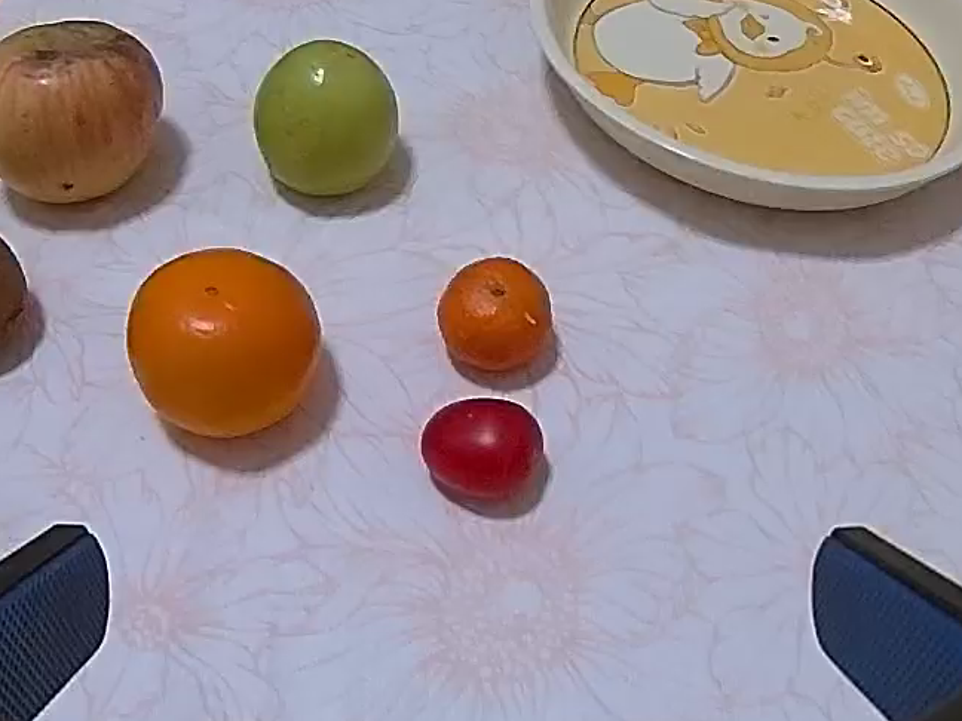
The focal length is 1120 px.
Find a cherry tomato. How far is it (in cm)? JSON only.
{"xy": [481, 450], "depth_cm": 31.6}
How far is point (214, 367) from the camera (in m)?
0.315
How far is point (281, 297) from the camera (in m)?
0.325
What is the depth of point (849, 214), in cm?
40.4
